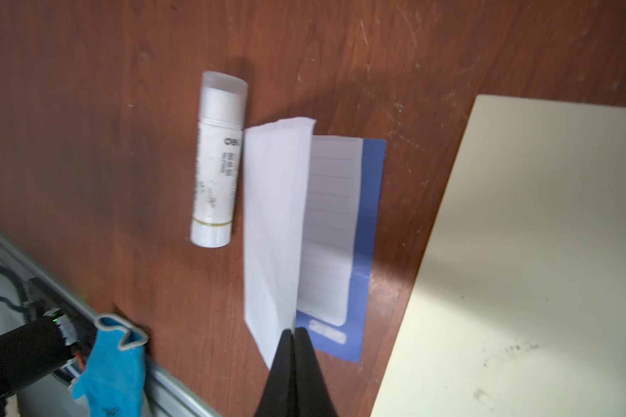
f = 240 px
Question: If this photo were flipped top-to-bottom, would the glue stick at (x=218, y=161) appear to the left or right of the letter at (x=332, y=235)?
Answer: left

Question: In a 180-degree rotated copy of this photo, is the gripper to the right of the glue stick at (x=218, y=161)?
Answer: no

